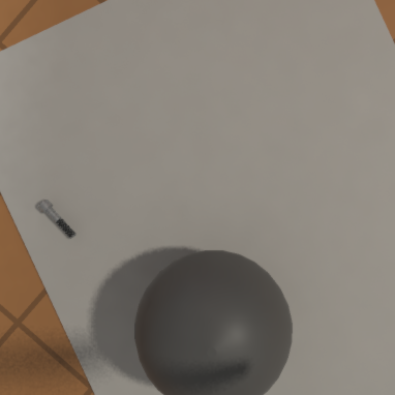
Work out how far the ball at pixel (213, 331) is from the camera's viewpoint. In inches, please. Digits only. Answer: 7.2
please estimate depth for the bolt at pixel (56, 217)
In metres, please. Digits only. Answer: 0.247
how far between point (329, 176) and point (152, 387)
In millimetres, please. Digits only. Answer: 136
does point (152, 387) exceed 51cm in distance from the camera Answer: No.
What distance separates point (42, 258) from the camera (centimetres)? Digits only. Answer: 25.2
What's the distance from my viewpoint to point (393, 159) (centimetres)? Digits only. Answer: 24.4
